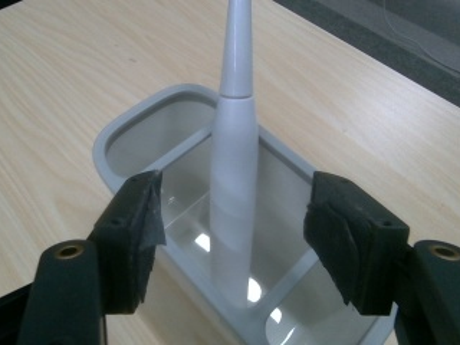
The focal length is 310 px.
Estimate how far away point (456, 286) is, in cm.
5.7
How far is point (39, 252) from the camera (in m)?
0.24
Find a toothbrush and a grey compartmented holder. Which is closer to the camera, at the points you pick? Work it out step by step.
Toothbrush: pixel (235, 125), depth ≈ 14.2 cm
Grey compartmented holder: pixel (296, 312), depth ≈ 21.3 cm
Comparison: 14.2 < 21.3
Closer to the camera: toothbrush
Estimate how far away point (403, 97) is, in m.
0.32
